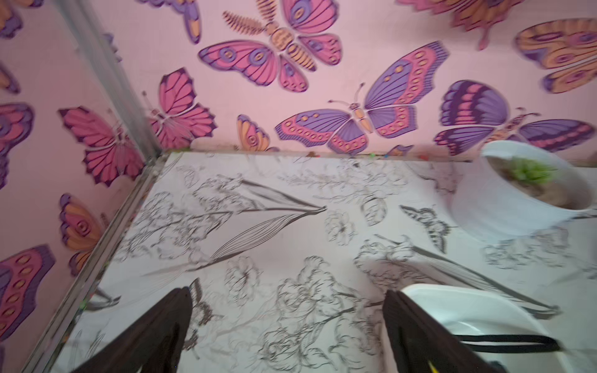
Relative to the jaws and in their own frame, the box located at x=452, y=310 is 0.198 m right, 0.158 m down and 0.101 m forward.
